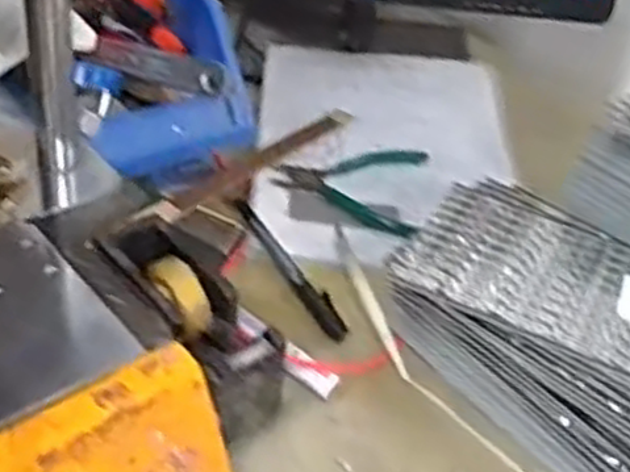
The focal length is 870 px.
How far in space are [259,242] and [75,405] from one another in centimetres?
23.8

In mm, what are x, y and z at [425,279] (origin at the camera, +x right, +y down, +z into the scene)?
(65, 25, 516)

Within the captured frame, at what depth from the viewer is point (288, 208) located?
2.112 ft

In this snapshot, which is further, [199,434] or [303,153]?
[303,153]

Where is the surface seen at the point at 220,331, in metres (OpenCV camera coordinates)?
(-0.052, 0.053, 0.483)

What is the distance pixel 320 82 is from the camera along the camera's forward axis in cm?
79.8

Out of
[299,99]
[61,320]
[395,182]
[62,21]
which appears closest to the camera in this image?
[62,21]

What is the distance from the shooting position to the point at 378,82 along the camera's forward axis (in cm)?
81.6

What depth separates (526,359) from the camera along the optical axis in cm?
50.5

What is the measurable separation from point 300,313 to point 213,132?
165mm

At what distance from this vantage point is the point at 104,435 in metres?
0.385

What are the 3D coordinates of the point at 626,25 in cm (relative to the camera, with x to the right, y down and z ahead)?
(30.3, -20.5, 85.5)

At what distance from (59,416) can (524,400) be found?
0.263m

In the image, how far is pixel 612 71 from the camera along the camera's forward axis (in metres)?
0.878

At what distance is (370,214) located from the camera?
0.656 metres

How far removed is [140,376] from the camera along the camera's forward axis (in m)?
0.402

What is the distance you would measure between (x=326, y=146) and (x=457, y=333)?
0.232 metres

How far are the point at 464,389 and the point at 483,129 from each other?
0.314 metres

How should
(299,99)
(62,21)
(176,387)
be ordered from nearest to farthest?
(176,387) → (62,21) → (299,99)

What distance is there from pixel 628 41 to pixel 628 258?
0.399 metres

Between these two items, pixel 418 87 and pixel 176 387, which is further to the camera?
pixel 418 87

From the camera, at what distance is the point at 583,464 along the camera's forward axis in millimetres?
484

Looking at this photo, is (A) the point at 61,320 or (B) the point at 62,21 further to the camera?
(A) the point at 61,320
